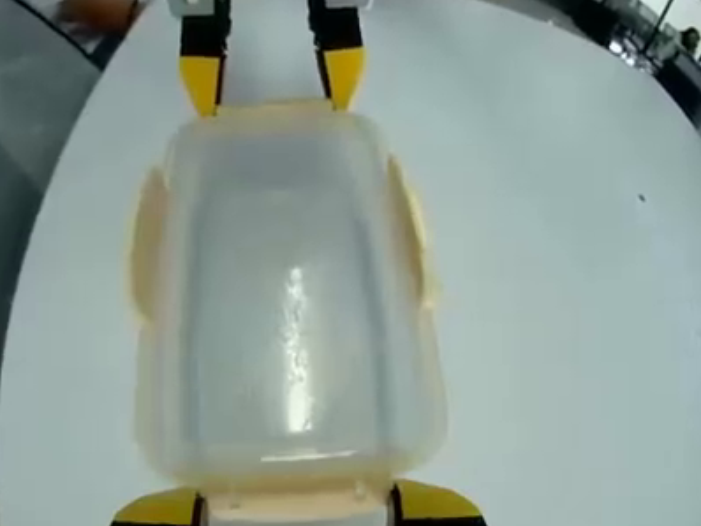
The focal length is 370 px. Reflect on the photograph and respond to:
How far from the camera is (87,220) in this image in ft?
0.722

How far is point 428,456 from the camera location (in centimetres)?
17.5

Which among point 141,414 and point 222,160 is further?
point 222,160

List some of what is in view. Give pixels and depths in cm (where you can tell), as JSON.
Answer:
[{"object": "container", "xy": [286, 299], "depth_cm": 17.9}, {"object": "side latches", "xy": [150, 238]}]

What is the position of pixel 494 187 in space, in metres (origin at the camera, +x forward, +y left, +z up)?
(0.283, -0.117, 0.063)

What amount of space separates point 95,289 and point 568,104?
1.774ft

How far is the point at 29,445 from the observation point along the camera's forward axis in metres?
0.141

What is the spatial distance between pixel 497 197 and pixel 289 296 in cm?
18.9

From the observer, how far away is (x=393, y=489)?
98mm

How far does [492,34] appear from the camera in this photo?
1.538ft

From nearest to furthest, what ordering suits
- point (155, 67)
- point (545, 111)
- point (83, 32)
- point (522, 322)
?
1. point (522, 322)
2. point (155, 67)
3. point (545, 111)
4. point (83, 32)

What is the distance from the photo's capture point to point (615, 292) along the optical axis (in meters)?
0.256

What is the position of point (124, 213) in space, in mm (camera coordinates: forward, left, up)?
(226, 156, 39)

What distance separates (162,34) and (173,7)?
0.319m

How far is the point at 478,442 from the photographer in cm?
18.6

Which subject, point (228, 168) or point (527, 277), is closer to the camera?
point (228, 168)

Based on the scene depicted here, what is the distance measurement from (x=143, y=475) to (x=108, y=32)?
872mm

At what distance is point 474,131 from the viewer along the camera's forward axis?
31.7 cm
